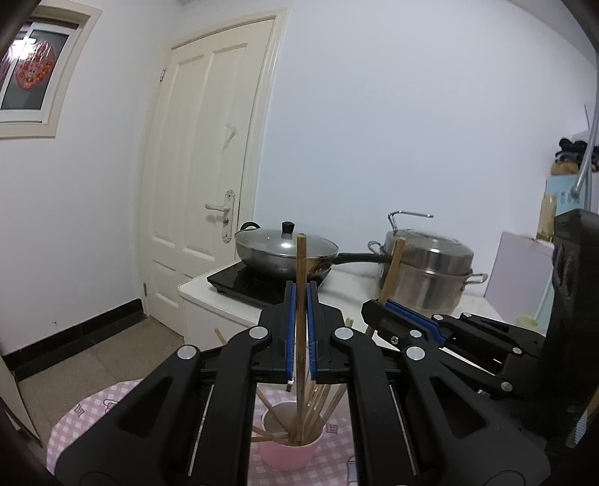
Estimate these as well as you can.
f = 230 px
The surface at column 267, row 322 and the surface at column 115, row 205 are 161.5 cm apart.
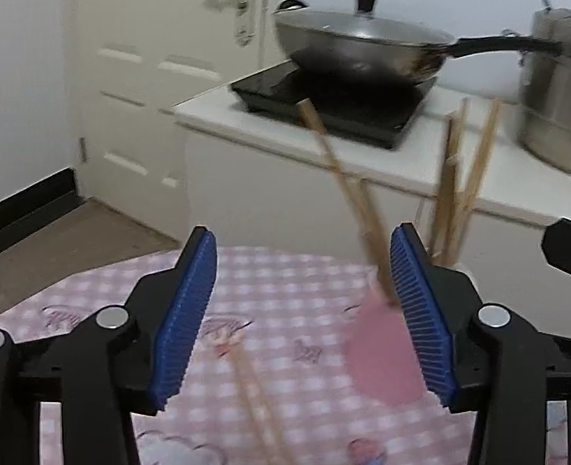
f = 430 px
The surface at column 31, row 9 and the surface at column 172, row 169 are 80.4 cm apart.
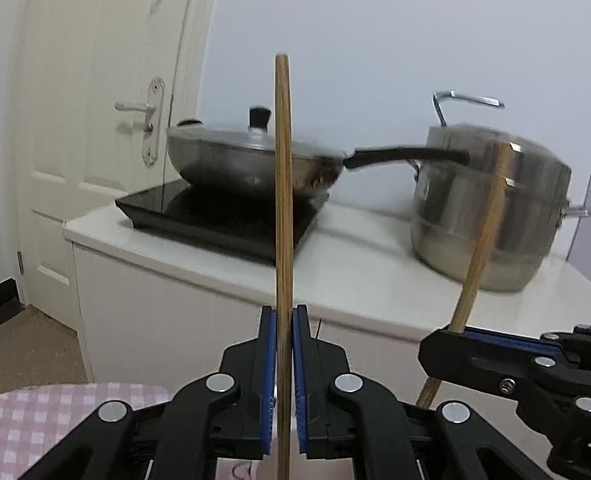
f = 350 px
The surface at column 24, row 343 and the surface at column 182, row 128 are 122.8 cm apart.
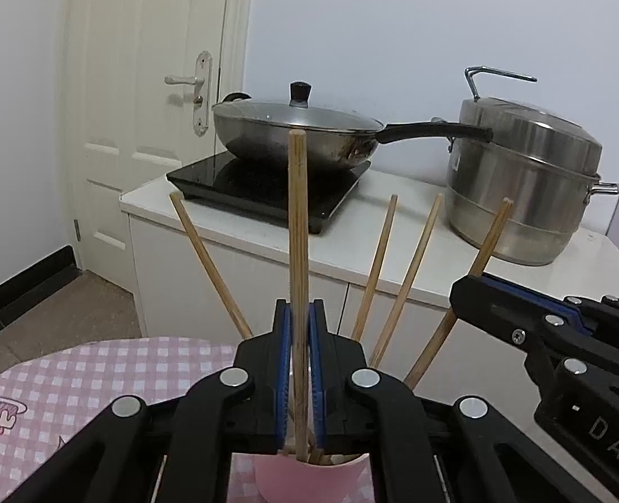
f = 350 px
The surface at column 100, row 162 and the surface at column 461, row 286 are 142.0 cm apart.
